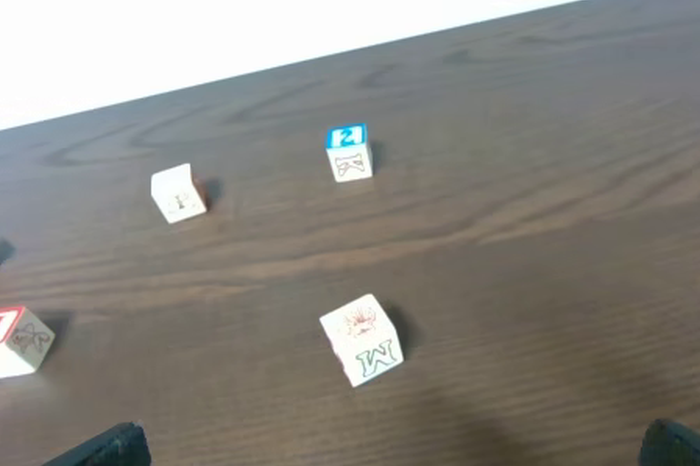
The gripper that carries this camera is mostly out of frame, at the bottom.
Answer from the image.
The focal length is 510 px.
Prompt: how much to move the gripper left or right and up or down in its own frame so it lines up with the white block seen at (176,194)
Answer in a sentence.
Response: Aligning the claw with the white block seen at (176,194) in the gripper's own frame takes 16.0 centimetres to the left and 2.9 centimetres down.

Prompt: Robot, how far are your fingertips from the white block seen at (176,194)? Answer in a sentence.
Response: The Euclidean distance from the gripper fingertips to the white block seen at (176,194) is 33.7 centimetres.

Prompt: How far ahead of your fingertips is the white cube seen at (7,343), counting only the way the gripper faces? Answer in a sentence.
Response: Ignoring sideways offset, the white cube seen at (7,343) is ahead of the fingertips along the gripper's pointing direction by 17.5 centimetres.

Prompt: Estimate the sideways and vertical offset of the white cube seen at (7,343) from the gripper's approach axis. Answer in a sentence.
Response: The alignment correction needed for the white cube seen at (7,343) in the gripper's own frame is 22.2 centimetres to the left and 8.5 centimetres down.

